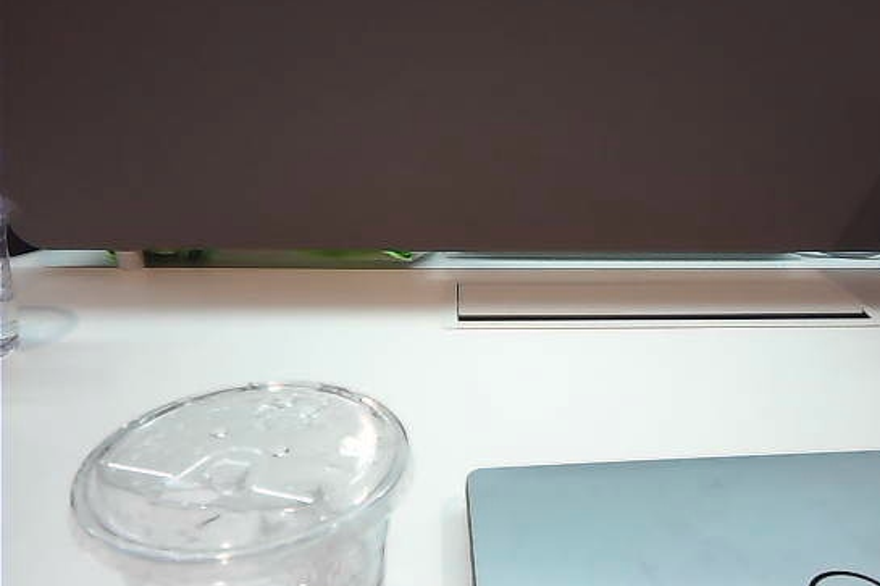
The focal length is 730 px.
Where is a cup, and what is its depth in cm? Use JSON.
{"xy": [238, 502], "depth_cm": 20.1}
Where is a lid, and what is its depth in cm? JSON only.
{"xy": [260, 467], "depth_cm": 21.3}
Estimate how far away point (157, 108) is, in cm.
64.3
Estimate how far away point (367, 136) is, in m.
0.67
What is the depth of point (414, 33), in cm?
63.3
